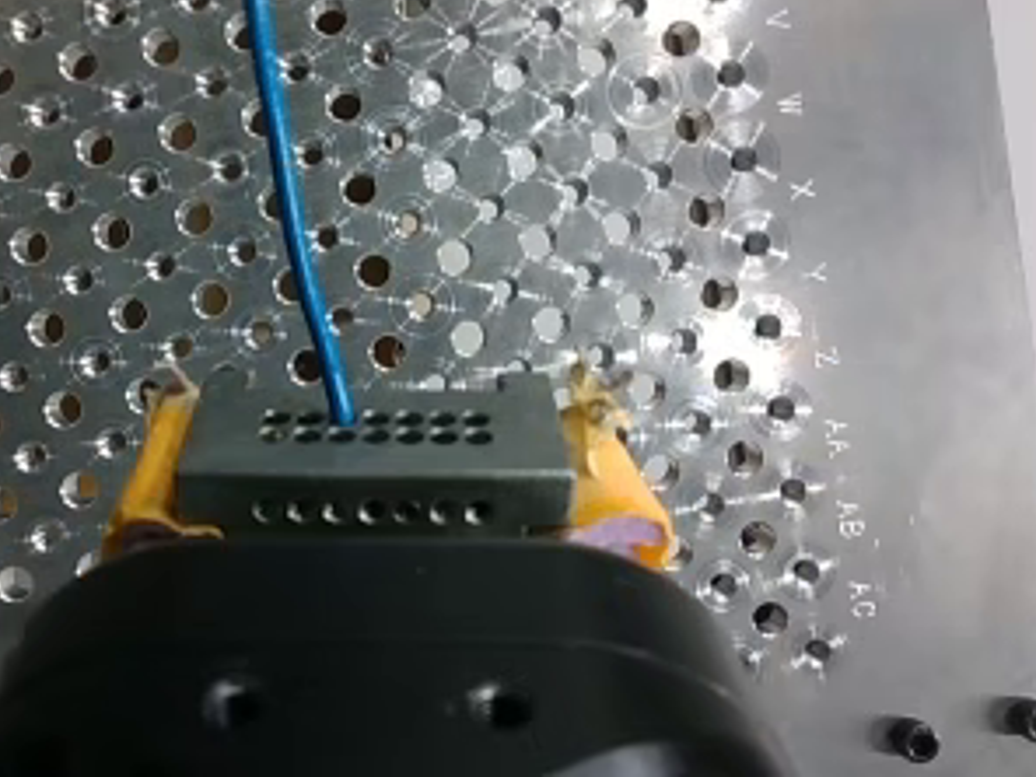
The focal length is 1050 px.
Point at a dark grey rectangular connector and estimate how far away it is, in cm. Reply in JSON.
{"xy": [449, 463], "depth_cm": 10.9}
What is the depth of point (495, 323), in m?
0.255
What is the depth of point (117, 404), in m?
0.256
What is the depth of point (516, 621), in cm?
7.7
